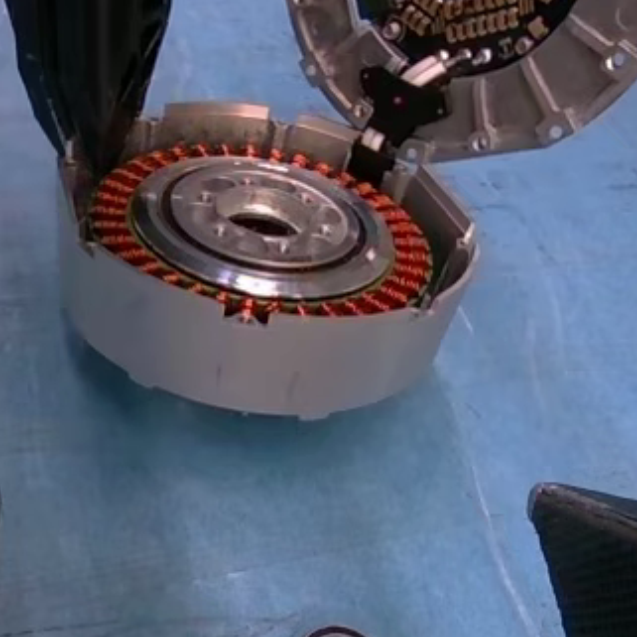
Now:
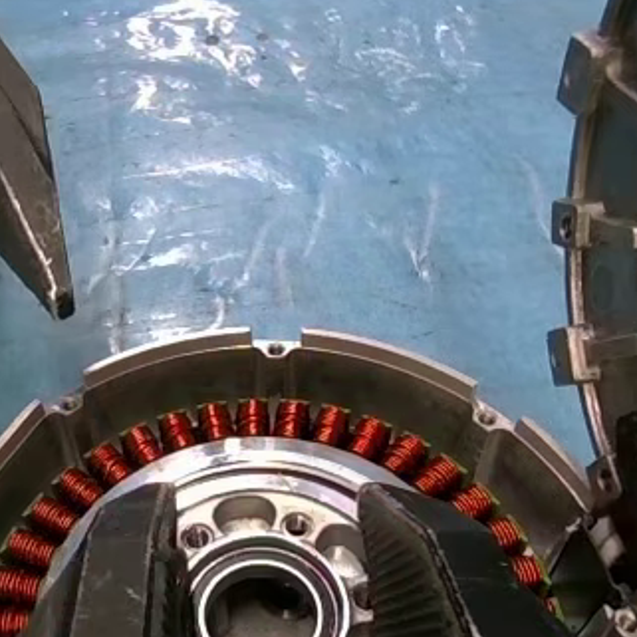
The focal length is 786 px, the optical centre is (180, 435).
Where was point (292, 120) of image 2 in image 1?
out of view
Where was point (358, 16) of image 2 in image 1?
out of view
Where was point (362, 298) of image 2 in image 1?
out of view
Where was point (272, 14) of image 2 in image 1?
out of view
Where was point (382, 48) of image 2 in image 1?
out of view
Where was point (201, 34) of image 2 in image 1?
out of view
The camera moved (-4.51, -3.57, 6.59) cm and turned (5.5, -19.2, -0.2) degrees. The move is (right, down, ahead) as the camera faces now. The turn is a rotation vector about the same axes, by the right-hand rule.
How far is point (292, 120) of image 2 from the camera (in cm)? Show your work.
Same point in image 1: out of view, so can't triangulate
Estimated depth ≈ 23.1 cm
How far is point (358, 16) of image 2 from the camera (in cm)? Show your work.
Same point in image 1: out of view, so can't triangulate
Estimated depth ≈ 26.8 cm
